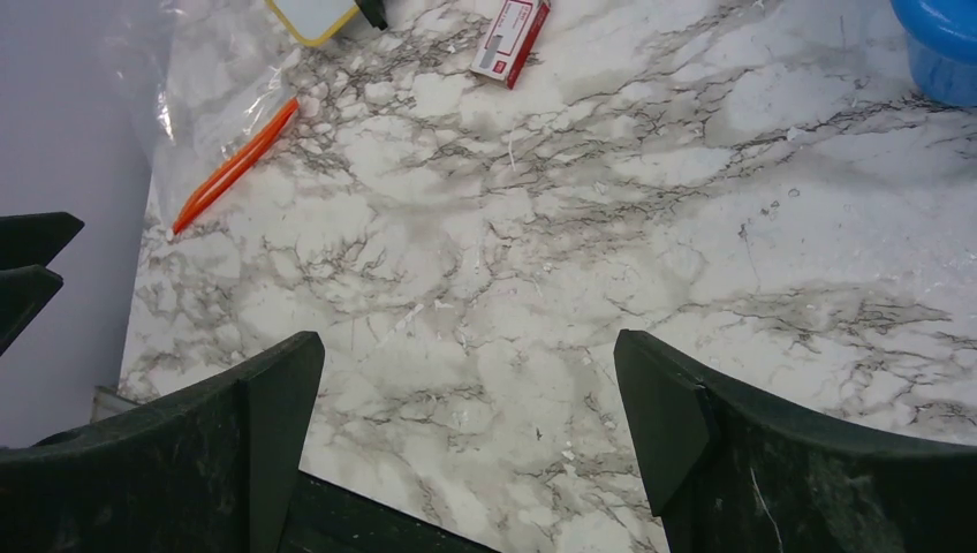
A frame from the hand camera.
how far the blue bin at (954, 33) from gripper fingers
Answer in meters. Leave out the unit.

0.198

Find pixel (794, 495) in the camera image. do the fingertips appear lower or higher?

higher

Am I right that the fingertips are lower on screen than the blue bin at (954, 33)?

yes

